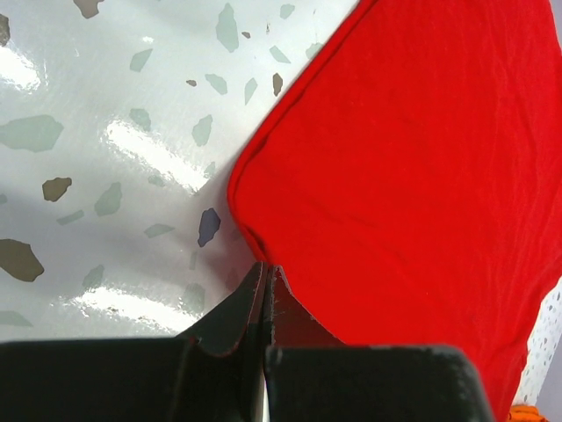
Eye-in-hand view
(1) Distance from camera: which is greater, the red t-shirt at pixel [404, 158] or the spot at pixel [219, 286]?
Solution: the red t-shirt at pixel [404, 158]
(2) Please report the distance between the lens and the spot at pixel [83, 203].
Solution: 0.151 m
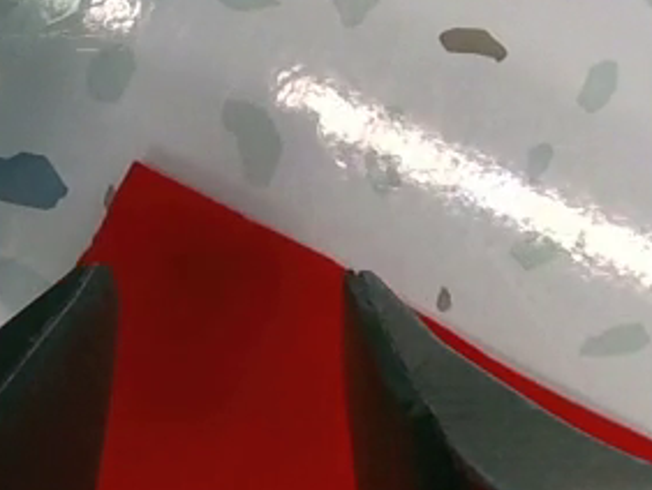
(3) Distance from camera: which is greater, the spot at pixel [470, 384] or the spot at pixel [15, 17]?
Solution: the spot at pixel [15, 17]
(4) Please report the distance between the lens and the spot at pixel [602, 264].
Solution: 0.197 m
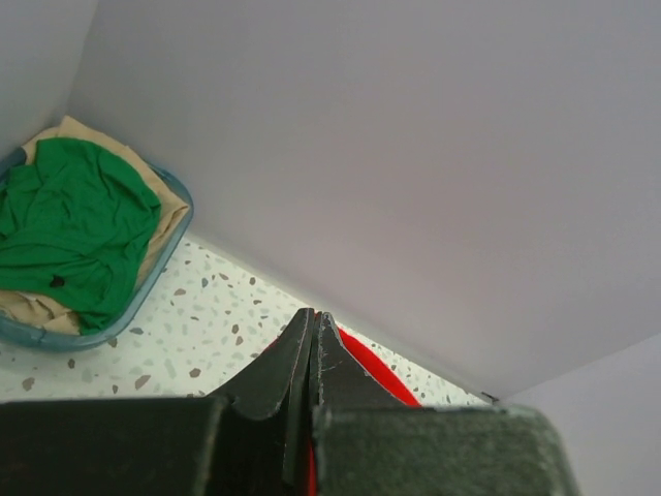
(5) Distance from camera: which is greater, the green t-shirt at pixel [66, 227] or the spot at pixel [417, 338]?
Solution: the spot at pixel [417, 338]
(6) Please report the distance between the lens and the spot at pixel [570, 243].
Solution: 0.721 m
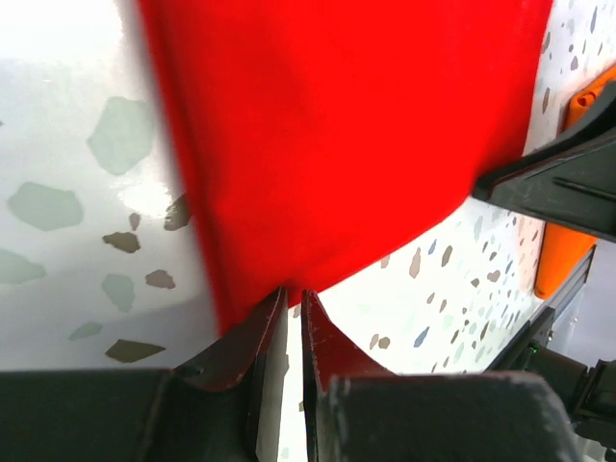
(7) Distance from camera: which is greater, the spot at pixel [392, 200] or the spot at pixel [64, 131]?
Solution: the spot at pixel [392, 200]
(8) Please report the distance between the lens and the red hem at pixel [337, 125].
Solution: 0.147 m
